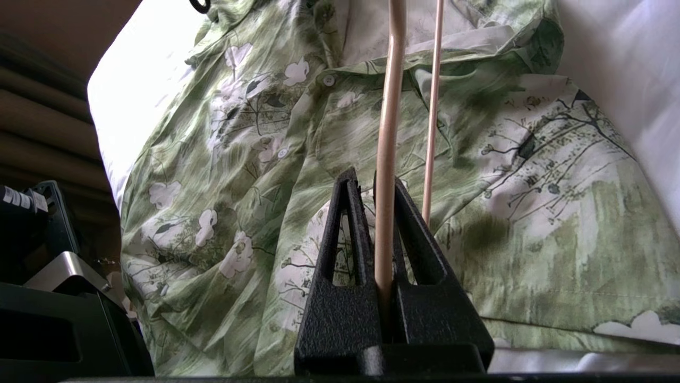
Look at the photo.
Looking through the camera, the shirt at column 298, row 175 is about 35.5 centimetres away.
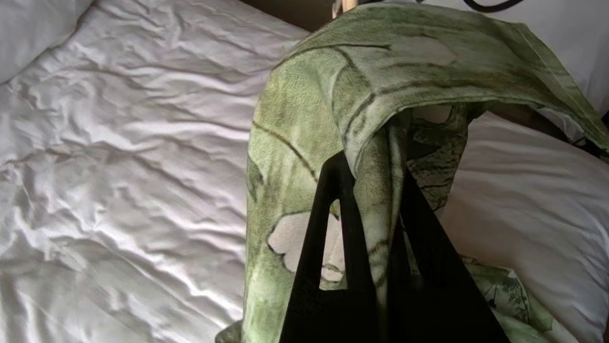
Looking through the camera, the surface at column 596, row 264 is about 56.2 centimetres away.
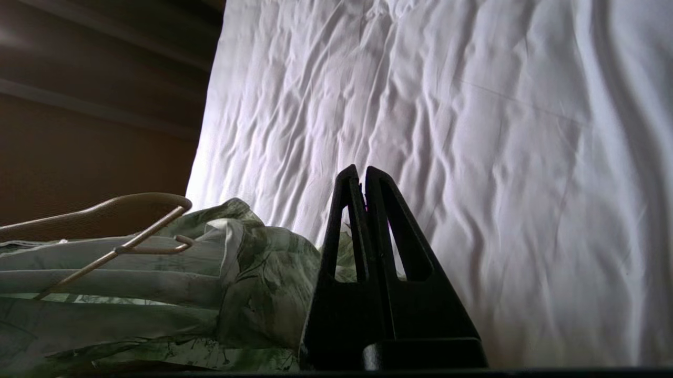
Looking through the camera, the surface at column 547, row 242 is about 31.8 centimetres away.
